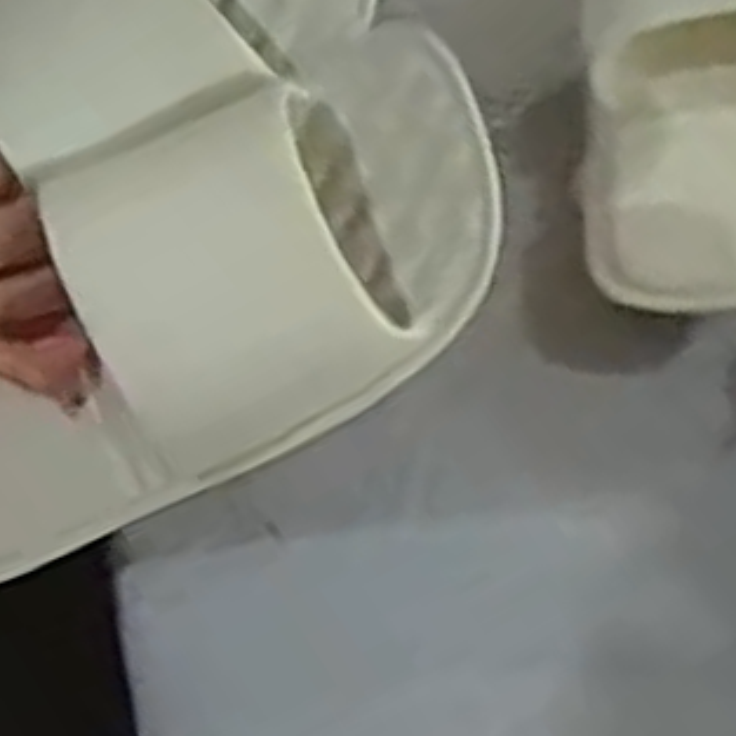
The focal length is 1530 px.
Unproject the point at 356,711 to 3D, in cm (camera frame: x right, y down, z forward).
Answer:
(-0.4, 11.8, 51.8)

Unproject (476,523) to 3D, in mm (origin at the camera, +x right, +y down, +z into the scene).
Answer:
(39, 55, 541)

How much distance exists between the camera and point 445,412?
55.9cm

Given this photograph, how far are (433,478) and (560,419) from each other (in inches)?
2.16

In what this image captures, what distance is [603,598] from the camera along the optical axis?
526 mm

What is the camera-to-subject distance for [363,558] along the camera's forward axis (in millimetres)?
542

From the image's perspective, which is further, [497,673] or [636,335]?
[636,335]

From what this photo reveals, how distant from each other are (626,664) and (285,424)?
14.2cm

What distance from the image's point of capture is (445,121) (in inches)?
19.04

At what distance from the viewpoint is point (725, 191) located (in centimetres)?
61.1

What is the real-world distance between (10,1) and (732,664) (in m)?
0.352

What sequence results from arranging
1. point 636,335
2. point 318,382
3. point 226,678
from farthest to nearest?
point 636,335 > point 226,678 > point 318,382

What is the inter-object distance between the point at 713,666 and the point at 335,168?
210 mm

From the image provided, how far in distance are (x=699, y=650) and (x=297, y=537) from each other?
148mm

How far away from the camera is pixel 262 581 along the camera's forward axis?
547 millimetres

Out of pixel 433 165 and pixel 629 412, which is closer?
pixel 433 165

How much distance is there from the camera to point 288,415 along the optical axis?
48.9 centimetres

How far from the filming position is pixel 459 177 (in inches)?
18.87

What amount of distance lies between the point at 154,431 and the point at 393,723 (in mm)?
128

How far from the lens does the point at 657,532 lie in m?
0.541

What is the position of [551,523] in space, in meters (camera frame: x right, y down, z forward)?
(0.066, 0.056, 0.544)

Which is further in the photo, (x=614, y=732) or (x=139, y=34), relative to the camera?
(x=139, y=34)

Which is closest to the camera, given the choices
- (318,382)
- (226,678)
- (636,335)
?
(318,382)
